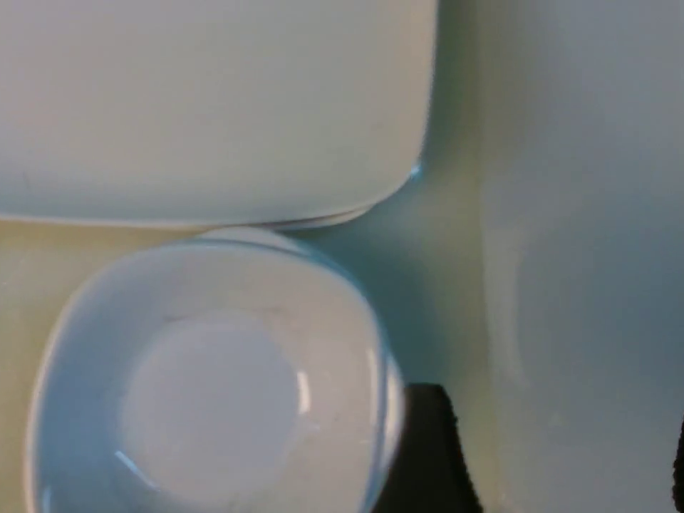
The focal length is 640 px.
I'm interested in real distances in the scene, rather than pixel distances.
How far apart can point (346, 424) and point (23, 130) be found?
17.8cm

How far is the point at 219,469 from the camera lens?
0.262m

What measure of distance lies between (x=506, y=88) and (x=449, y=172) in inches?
1.86

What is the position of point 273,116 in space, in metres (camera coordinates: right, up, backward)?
(-0.029, 0.061, -0.279)

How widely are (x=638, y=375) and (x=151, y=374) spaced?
0.759ft

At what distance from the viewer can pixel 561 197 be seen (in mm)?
316

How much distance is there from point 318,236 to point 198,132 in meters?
0.071

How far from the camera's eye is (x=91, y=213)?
258 mm

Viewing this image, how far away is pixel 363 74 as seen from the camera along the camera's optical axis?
28.5cm

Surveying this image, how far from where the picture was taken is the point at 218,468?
262 millimetres

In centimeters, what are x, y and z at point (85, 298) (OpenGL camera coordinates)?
(-9.2, -1.5, -23.1)

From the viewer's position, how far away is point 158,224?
26.1cm

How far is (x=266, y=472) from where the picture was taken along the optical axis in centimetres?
26.4

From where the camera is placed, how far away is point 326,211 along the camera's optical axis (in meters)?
0.269

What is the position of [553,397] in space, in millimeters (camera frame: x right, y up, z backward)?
(104, -69, -318)

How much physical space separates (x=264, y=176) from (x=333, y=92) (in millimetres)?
49

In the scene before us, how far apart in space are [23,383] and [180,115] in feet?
0.436

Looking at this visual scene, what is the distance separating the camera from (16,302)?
0.901 feet
